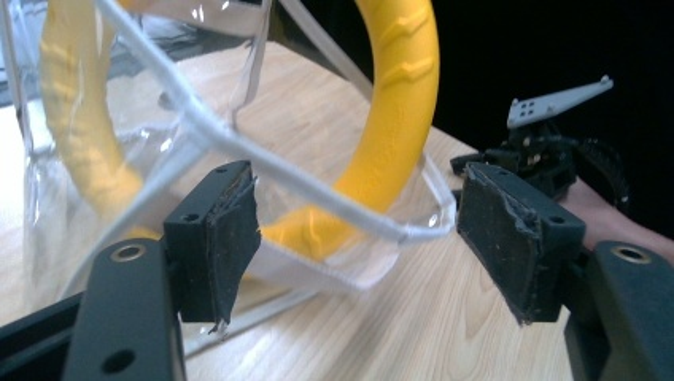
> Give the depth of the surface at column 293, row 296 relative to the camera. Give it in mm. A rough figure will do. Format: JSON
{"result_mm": 284}
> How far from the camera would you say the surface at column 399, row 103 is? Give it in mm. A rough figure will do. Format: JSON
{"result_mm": 208}
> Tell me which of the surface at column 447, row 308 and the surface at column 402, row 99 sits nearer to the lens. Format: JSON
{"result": "surface at column 402, row 99"}
